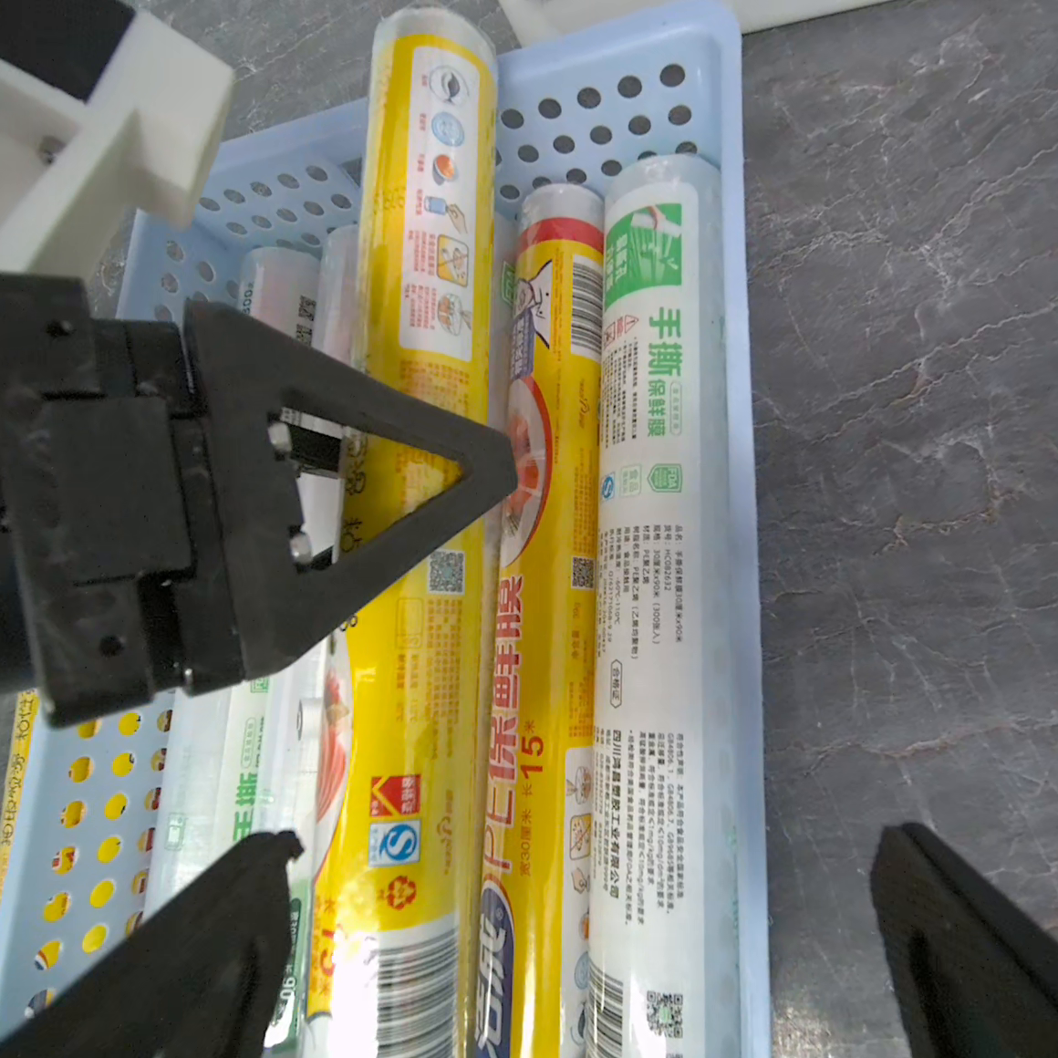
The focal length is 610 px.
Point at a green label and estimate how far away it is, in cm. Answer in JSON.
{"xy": [642, 248], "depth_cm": 22.0}
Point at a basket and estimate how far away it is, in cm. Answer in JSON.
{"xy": [624, 93], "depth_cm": 21.7}
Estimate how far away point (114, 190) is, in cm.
14.2
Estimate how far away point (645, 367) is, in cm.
21.1
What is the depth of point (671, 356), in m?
0.209
